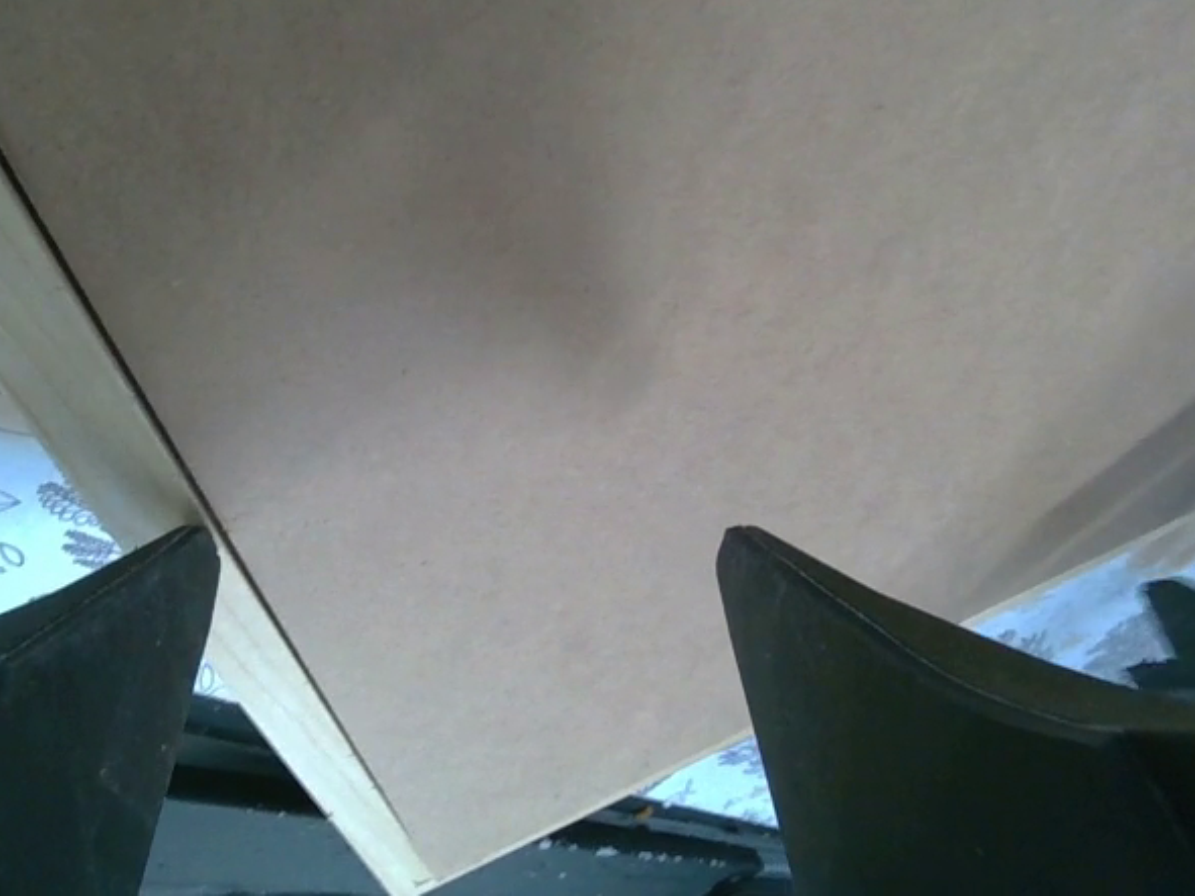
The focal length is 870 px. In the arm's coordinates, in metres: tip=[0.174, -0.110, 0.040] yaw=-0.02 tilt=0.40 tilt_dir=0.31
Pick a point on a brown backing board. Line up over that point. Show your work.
Brown backing board: at (607, 239)
Spot straight below the gripper: (435, 460)
Error right in the picture ≈ 0.032 m
Error up in the picture ≈ 0.040 m
Picture right, in the arm's axes = (cos(yaw), sin(yaw)) = (cos(-0.02), sin(-0.02)) = (1.000, -0.020)
Picture up, in the arm's axes = (-sin(yaw), cos(yaw)) = (0.020, 1.000)
Move = error right × picture right + error up × picture up = 0.032 × (1.000, -0.020) + 0.040 × (0.020, 1.000) = (0.033, 0.039) m
New position = tip + move = (0.174, -0.110) + (0.033, 0.039) = (0.207, -0.071) m
Distance to move = √(0.033² + 0.039²) = 0.051 m
Lined up already (within 0.02 m)? 0.051 ≥ 0.02, so no
